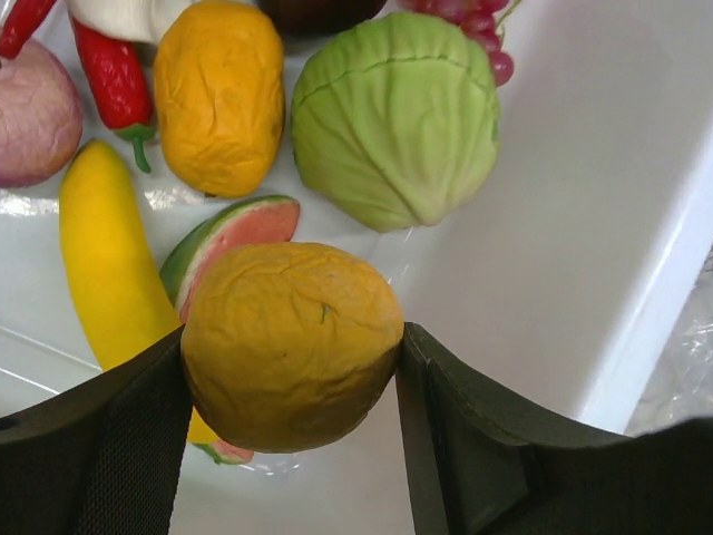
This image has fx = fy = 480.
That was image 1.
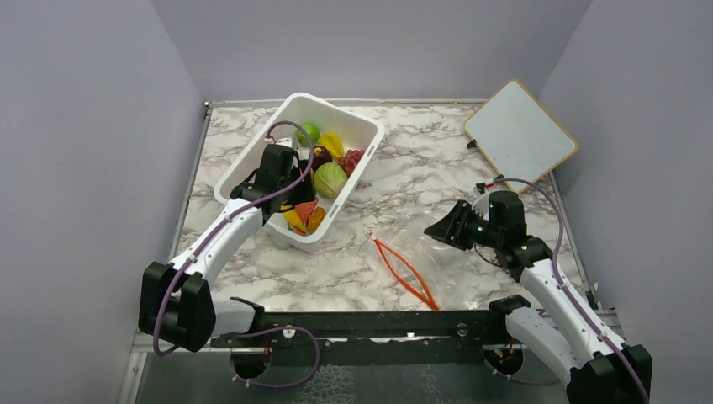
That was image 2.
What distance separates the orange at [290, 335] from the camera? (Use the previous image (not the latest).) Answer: approximately 4.2 inches
